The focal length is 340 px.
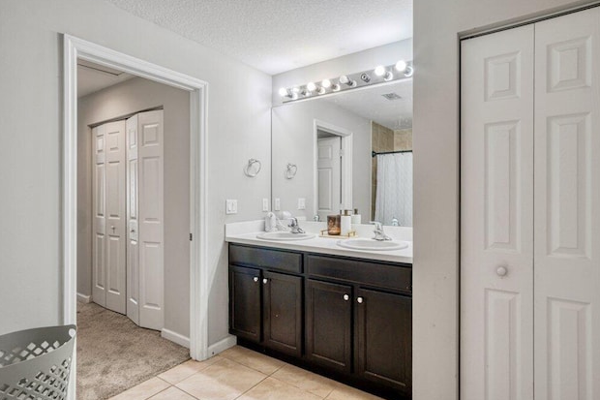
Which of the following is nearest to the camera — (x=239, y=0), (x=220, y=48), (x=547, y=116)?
(x=547, y=116)

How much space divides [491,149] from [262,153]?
202cm

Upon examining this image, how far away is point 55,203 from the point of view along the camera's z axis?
180 centimetres

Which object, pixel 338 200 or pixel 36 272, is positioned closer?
pixel 36 272

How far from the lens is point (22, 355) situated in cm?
151

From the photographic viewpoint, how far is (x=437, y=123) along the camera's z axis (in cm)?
173

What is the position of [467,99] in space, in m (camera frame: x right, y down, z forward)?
(0.84, -0.50, 1.69)

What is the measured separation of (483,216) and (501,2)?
39.5 inches

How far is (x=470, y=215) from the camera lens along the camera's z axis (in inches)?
66.4

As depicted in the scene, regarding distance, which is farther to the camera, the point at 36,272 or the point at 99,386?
the point at 99,386

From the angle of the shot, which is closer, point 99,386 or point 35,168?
point 35,168

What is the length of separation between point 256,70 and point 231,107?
513mm

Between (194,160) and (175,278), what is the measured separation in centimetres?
104

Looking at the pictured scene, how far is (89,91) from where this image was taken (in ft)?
12.5

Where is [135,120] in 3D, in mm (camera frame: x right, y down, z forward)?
(-1589, -769, 3308)

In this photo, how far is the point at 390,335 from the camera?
1.98 meters

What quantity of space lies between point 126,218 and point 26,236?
6.16 ft

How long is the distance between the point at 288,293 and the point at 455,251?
123cm

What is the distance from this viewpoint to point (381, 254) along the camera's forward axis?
2010 mm

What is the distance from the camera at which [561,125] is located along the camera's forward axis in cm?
149

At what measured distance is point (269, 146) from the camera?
3.27m

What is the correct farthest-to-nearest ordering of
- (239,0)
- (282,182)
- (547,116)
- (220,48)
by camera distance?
(282,182) > (220,48) > (239,0) > (547,116)

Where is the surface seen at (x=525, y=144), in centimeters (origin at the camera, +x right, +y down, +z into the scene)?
(104, -26, 156)
